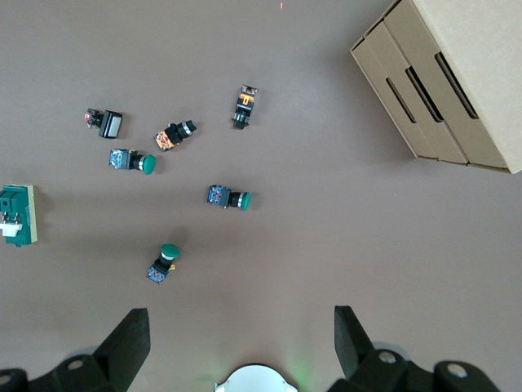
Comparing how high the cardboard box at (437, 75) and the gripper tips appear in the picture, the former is higher.
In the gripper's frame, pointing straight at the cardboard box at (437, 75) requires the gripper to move up.
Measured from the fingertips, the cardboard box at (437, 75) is 369 millimetres away.
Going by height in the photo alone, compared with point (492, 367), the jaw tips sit higher.
